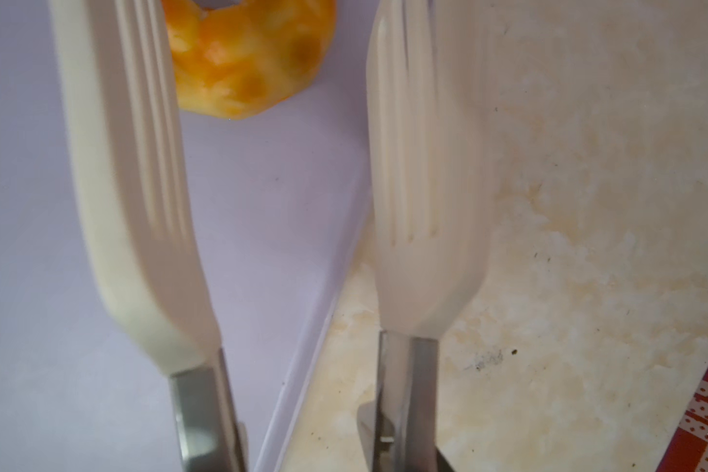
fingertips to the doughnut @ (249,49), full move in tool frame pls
2.4 cm to the left, then 9.8 cm up, then 8.3 cm forward.
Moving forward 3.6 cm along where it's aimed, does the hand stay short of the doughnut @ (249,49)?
Yes.
